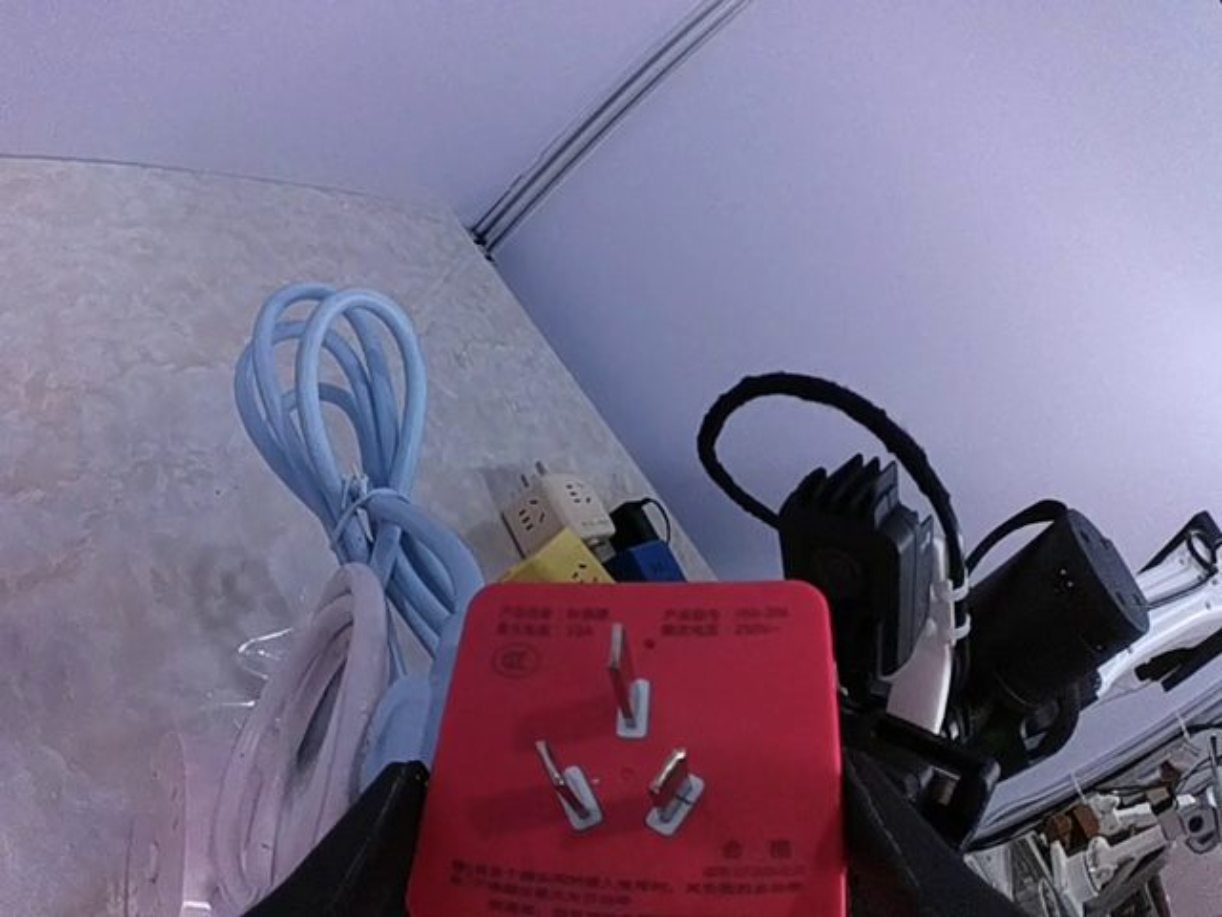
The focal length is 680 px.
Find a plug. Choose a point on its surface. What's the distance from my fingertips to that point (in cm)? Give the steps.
Where the fingertips would meet: pixel (621, 793), depth ≈ 9.4 cm
Plug: pixel (558, 501), depth ≈ 49.1 cm
Ahead = object depth − fingertip depth = 49.1 − 9.4 = 39.7 cm
Right of the fingertips ≈ -4.1 cm
Down from the fingertips ≈ -2.1 cm
Total distance = √(ahead² + right² + down²) = √(39.7² + (-4.1)² + (-2.1)²) = 40.0 cm
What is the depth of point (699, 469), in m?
0.796
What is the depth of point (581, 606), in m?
0.103
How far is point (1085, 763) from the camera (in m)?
0.624
